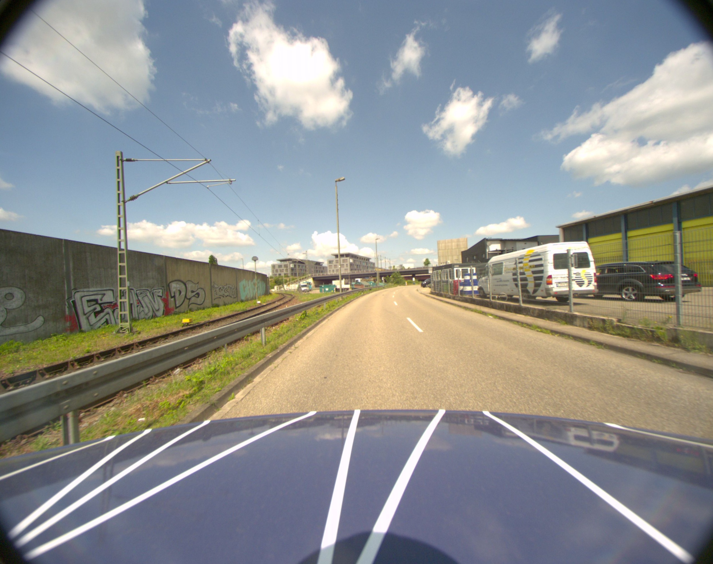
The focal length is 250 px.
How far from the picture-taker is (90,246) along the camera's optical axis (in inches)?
453

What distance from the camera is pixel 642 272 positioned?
5514 mm

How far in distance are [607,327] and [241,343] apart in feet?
28.1

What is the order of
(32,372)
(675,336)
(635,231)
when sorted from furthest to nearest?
(635,231) → (32,372) → (675,336)

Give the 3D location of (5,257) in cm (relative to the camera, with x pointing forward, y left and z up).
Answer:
(859, 1208, 92)

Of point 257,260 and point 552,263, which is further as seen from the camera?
point 257,260

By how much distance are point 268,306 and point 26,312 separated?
1521cm

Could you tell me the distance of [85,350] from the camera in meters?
8.49

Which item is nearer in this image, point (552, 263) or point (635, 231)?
point (552, 263)

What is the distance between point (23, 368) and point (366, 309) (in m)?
12.9

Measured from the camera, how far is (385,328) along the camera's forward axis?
29.1 feet

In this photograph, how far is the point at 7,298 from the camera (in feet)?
28.1

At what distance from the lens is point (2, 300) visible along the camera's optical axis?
8.47 m

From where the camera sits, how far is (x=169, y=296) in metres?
16.8

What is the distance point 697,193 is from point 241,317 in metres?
30.6

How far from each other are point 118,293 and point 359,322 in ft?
41.3

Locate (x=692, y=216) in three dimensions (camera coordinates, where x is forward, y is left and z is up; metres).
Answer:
(16.94, -22.62, 4.63)

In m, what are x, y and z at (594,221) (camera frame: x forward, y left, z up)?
(23.07, -21.80, 5.78)

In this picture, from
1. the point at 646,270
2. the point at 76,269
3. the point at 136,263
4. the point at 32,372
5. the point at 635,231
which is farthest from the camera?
the point at 635,231

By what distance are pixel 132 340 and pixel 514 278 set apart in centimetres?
1664

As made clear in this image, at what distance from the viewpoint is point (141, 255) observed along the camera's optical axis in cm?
1448

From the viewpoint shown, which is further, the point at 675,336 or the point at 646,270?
the point at 646,270

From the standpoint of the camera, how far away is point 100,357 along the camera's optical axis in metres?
7.71
